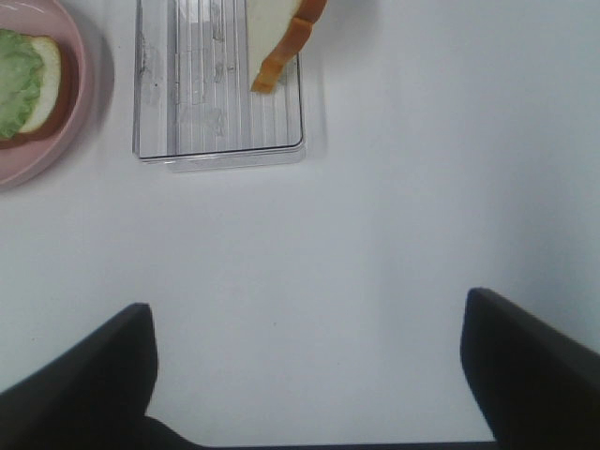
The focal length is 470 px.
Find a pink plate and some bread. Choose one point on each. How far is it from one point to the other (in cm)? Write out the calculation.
Pink plate: at (36, 18), depth ~ 44.0 cm
Bread: at (44, 116), depth ~ 40.2 cm
Difference in the image plane ~ 10.3 cm
Depth difference = 44.0 - 40.2 = 3.8 cm
Straight-line distance = sqrt(difference in the image plane**2 + depth difference**2) = sqrt(10.3**2 + 3.8**2) = 11.0 cm
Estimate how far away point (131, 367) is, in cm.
10.4
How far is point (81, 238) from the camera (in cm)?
40.3
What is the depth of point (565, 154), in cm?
38.1
